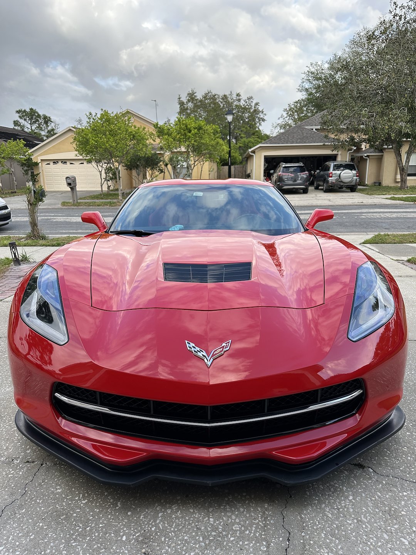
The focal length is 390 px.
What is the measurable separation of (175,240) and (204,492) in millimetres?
1370

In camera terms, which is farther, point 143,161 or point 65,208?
point 143,161

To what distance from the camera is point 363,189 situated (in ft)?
80.0

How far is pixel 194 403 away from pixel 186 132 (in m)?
25.9

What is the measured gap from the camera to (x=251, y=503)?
64.5 inches

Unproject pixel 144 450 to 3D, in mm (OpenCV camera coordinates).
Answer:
(-239, 653, 1481)

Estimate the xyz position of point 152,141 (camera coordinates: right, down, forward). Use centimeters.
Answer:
(-408, -1002, 2892)

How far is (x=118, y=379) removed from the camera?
1466 millimetres

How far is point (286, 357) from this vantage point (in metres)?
1.50

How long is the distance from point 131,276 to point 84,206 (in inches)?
769

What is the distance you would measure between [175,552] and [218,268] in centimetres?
120

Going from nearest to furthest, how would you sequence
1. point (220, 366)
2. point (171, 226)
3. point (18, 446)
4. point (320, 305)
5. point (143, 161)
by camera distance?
1. point (220, 366)
2. point (320, 305)
3. point (18, 446)
4. point (171, 226)
5. point (143, 161)

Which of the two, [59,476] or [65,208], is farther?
[65,208]

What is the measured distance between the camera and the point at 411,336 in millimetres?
3357

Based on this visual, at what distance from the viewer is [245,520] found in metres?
1.56

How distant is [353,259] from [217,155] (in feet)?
94.1

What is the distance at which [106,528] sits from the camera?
1.54m

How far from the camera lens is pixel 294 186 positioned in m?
22.8

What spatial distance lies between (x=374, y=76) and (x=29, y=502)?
2595 centimetres

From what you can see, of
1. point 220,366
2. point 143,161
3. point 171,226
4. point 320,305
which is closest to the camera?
point 220,366

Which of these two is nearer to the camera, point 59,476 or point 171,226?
point 59,476

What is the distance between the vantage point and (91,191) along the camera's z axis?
31625 mm

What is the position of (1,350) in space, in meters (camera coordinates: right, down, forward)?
(-1.69, 0.60, 3.21)
